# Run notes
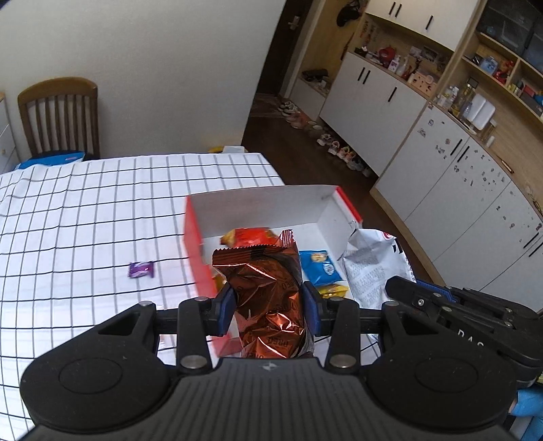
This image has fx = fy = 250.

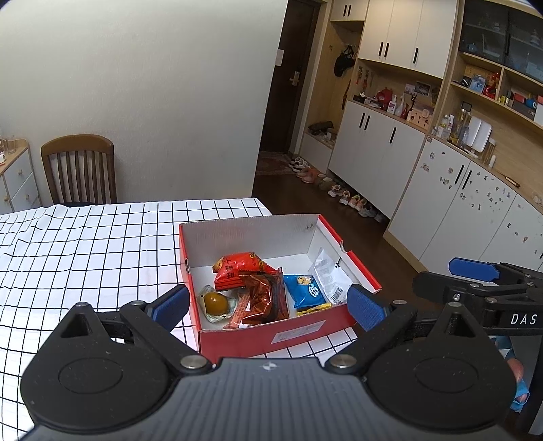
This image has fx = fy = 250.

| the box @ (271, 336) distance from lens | 30.2 centimetres |
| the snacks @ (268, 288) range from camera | 34.0 centimetres |
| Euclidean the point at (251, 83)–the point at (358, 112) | 134.6 centimetres |
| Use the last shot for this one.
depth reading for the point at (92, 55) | 69.4 centimetres |
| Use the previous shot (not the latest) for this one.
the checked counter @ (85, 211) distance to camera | 36.9 centimetres |
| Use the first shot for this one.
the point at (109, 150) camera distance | 102.0 centimetres |
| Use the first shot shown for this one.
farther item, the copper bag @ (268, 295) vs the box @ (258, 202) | the box |
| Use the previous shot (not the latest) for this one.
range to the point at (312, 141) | 232.7 centimetres |
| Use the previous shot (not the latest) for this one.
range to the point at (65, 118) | 73.8 centimetres |
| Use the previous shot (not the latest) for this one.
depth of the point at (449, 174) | 133.9 centimetres |
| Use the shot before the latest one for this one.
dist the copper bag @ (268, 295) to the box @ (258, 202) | 27.7 centimetres |
